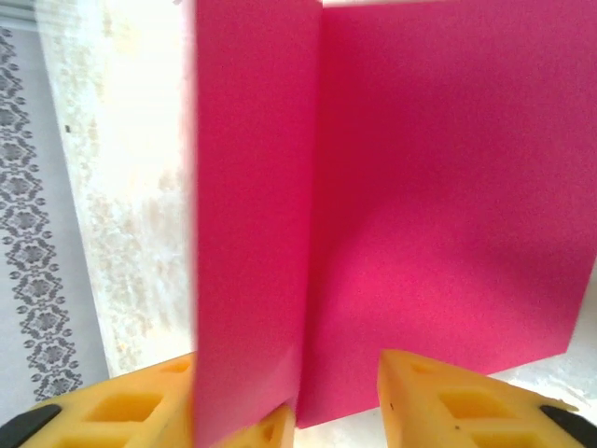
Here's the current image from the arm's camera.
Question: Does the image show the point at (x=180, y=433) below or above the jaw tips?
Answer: In the image, the point at (x=180, y=433) is below the jaw tips.

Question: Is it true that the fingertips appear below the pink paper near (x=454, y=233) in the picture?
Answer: Yes.

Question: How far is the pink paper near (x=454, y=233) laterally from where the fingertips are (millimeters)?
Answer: That's 44 mm to the right.

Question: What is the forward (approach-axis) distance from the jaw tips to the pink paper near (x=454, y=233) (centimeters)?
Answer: It's 2.4 cm.

